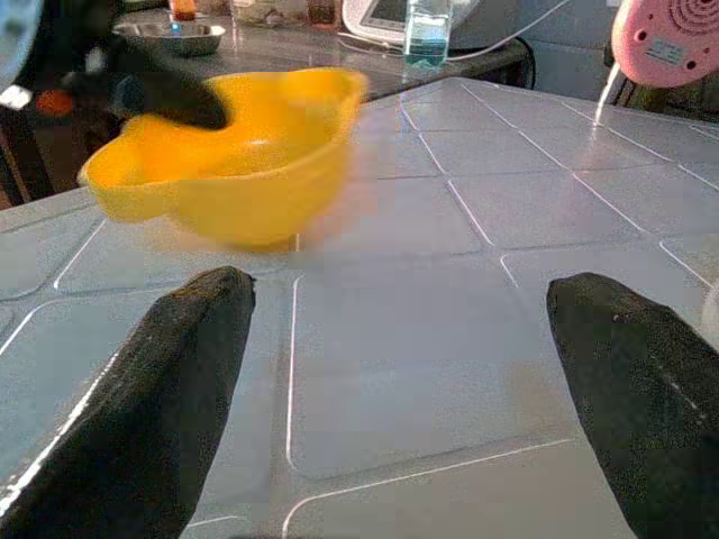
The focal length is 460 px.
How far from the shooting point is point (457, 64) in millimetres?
704

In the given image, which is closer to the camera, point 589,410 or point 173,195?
point 589,410

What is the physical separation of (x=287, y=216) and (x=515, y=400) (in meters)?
0.124

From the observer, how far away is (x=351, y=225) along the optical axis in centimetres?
25.8

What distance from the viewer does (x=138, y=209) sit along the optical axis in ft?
0.630

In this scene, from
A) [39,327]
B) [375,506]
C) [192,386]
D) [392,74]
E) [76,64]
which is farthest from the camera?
[392,74]

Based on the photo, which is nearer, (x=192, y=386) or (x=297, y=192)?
(x=192, y=386)

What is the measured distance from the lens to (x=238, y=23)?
0.999 meters

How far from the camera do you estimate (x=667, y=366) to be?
0.065m

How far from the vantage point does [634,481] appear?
7.2 centimetres

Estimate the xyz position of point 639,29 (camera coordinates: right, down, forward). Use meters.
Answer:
(0.291, -0.238, 0.467)

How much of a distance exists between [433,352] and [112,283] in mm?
142

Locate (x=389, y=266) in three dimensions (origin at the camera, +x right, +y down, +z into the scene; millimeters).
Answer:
(15, 3, 226)

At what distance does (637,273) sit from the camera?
0.237m

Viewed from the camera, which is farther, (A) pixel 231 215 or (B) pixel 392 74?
(B) pixel 392 74

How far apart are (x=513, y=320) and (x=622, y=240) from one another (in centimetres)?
11.7

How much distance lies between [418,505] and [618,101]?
605 mm

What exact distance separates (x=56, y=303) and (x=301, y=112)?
0.550 feet

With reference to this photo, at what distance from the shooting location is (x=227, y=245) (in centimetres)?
23.2

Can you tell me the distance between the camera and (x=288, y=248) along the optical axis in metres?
0.234

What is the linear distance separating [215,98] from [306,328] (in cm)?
14.3

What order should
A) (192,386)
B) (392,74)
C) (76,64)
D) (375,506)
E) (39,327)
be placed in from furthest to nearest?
(392,74), (76,64), (39,327), (375,506), (192,386)

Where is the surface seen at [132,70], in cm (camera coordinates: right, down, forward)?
(-10.8, -9.1, 21.6)
